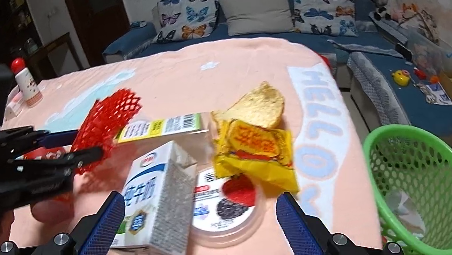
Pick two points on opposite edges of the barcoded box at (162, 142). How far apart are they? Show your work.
Physical size ≈ 11.1 cm
Edge pixels: (117, 146), (212, 138)
Size in pixels = sqrt((212 - 117)^2 + (146 - 138)^2) = 95 px
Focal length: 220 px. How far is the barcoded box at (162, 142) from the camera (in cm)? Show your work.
Distance from the camera = focal length * physical size / size in pixels = 220 * 11.1 / 95 = 25.7 cm
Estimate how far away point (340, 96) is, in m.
0.32
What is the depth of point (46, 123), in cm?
47.8
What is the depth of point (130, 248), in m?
0.14
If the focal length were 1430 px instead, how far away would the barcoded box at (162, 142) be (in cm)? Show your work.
Distance from the camera = focal length * physical size / size in pixels = 1430 * 11.1 / 95 = 167.1 cm
